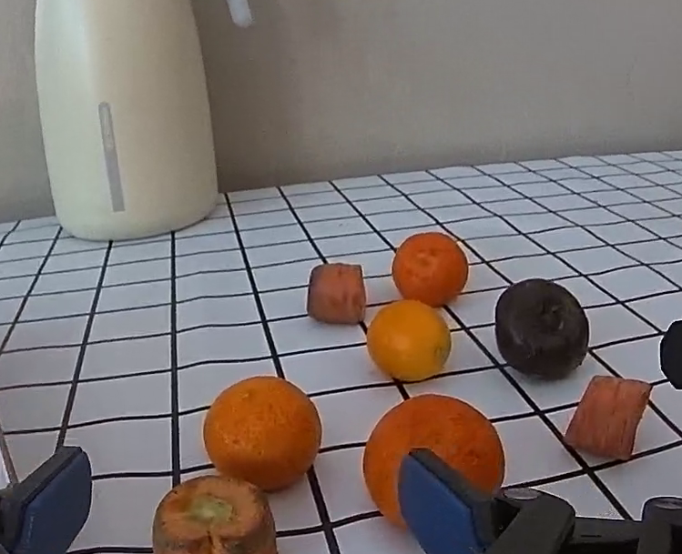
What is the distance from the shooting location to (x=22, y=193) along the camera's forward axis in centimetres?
58.6

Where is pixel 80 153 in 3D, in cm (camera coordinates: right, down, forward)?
(-18.5, -9.0, 45.8)

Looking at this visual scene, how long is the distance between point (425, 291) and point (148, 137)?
0.790ft

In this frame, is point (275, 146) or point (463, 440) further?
point (275, 146)

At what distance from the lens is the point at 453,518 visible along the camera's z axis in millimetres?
108

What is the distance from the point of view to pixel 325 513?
0.21m

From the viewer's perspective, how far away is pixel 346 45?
61.1 cm

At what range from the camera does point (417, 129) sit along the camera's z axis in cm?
65.1

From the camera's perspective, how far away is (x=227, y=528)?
17.5cm

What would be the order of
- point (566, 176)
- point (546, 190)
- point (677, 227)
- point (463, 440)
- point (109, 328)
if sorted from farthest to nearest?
point (566, 176), point (546, 190), point (677, 227), point (109, 328), point (463, 440)

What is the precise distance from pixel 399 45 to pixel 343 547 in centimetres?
52.4

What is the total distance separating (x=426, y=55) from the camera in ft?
2.07

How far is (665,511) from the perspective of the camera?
9.2cm

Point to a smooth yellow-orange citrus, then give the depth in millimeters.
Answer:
(408,339), 275 millimeters

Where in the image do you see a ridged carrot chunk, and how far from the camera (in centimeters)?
(338, 294), 33.0 centimeters

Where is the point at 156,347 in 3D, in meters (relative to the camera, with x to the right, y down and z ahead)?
(-0.091, 0.035, 0.327)

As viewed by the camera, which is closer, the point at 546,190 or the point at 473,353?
the point at 473,353

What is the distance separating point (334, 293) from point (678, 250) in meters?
0.25

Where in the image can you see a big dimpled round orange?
[438, 451]

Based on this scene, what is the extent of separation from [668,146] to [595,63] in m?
0.14
